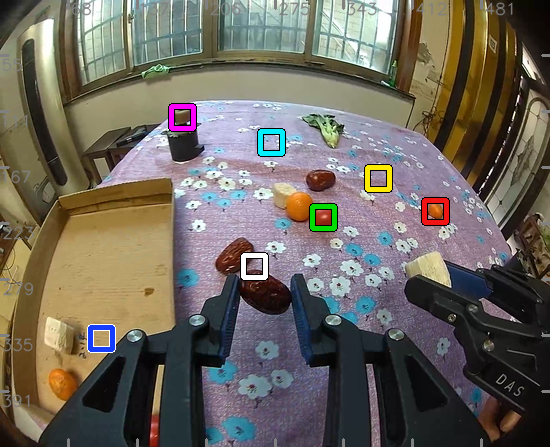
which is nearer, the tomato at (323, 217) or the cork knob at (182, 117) Of the cork knob at (182, 117) and the tomato at (323, 217), the one nearer the lens is the tomato.
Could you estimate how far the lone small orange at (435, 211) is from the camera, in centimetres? Along the camera's viewing axis, the lone small orange at (435, 211) is 27.9 centimeters out.
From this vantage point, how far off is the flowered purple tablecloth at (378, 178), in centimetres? The flowered purple tablecloth at (378, 178) is at a depth of 34.8 centimeters.
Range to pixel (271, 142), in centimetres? The distance from the camera to pixel (271, 142) is 41.3 centimeters.
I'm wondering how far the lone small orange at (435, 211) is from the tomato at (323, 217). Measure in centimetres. The actual distance between the tomato at (323, 217) and the lone small orange at (435, 211) is close to 22.9 centimeters.
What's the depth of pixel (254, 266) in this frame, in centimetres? The camera is separated from pixel (254, 266) by 22.1 centimeters.
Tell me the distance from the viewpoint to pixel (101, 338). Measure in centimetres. Measured from the camera, pixel (101, 338) is 13.7 centimeters away.
